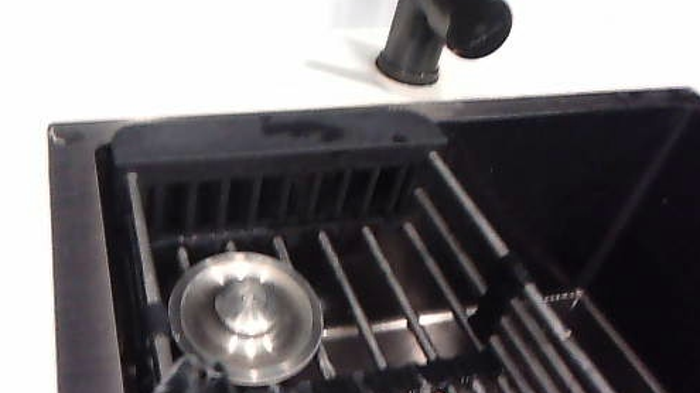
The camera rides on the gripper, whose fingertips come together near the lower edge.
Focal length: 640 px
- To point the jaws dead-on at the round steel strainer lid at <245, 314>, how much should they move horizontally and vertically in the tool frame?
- Left by 0.3 centimeters; down by 17.7 centimeters
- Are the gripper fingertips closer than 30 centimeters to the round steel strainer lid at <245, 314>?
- Yes
